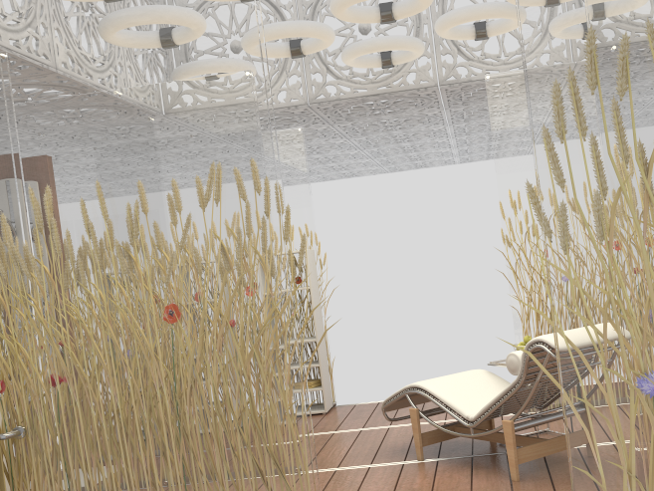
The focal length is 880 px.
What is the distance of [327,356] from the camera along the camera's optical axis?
8.15 meters

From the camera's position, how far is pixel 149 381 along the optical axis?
320 centimetres

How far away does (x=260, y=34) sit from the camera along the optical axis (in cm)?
321

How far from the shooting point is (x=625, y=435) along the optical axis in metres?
1.72

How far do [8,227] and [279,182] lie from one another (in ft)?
3.29

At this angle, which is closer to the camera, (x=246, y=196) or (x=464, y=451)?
(x=246, y=196)

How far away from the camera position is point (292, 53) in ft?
23.3

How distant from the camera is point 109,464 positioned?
10.6 feet

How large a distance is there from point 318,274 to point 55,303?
16.4ft

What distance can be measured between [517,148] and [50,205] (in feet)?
13.8

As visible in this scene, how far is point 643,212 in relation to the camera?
1.72 metres

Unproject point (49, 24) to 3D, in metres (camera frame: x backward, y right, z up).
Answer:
(-3.27, -0.99, 0.79)

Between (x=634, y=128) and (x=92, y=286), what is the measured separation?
2.14m

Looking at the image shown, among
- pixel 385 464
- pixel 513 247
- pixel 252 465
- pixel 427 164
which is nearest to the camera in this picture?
pixel 252 465

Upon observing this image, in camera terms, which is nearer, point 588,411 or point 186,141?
point 588,411

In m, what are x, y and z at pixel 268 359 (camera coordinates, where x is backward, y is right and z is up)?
(-3.13, -0.21, -0.40)

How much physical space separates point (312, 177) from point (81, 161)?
1162cm

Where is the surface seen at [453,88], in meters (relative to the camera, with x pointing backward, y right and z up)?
(-8.12, 1.16, 1.44)

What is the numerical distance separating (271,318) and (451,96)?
5832mm

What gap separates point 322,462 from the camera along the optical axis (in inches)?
233

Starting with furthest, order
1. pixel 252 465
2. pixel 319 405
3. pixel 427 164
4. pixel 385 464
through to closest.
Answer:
pixel 427 164 > pixel 319 405 > pixel 385 464 > pixel 252 465

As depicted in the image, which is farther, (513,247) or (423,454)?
(513,247)

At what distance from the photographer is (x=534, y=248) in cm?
663
